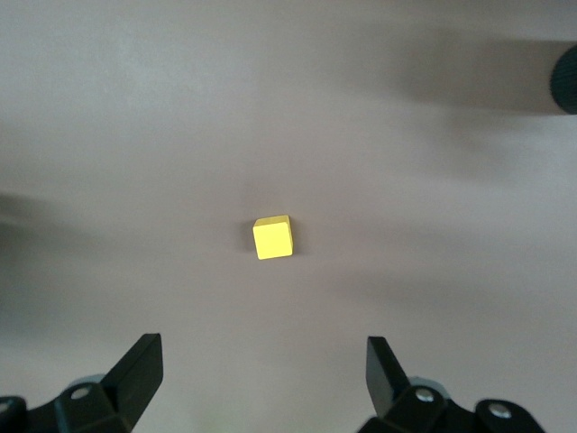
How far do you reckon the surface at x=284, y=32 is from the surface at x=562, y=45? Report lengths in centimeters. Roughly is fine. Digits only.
38

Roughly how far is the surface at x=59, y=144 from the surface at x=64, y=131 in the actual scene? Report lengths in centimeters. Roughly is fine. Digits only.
2

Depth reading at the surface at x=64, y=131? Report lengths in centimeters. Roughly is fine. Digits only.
51

